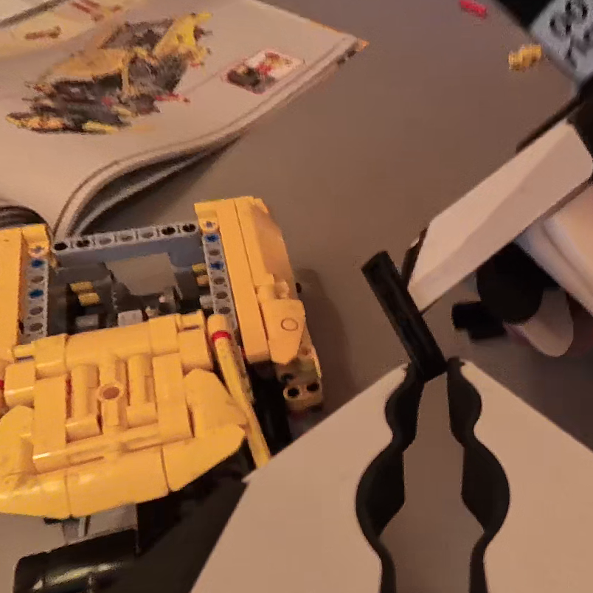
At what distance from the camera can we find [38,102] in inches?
15.48

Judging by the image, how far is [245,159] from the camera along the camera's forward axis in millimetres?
377

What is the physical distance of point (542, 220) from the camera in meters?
0.15

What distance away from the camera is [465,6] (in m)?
0.48

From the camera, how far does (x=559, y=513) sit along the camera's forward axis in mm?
77

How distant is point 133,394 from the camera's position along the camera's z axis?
0.19m

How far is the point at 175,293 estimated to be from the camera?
0.900 feet
